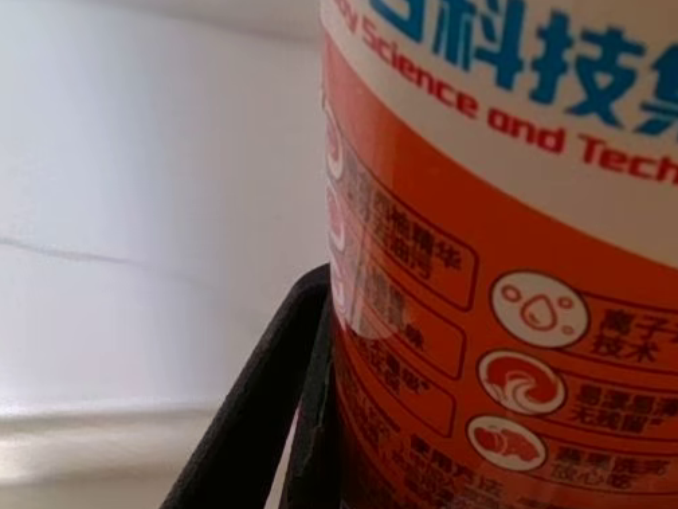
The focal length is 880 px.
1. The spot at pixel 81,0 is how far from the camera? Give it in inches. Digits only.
11.7
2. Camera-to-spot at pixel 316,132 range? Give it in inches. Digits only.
13.5
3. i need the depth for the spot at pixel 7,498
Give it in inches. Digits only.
18.9
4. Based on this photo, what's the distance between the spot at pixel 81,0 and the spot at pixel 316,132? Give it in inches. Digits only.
3.6
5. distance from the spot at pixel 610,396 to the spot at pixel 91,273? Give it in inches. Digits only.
13.7
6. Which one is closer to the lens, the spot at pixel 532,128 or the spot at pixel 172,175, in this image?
spot at pixel 532,128
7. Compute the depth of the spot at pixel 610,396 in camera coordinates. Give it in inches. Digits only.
2.3
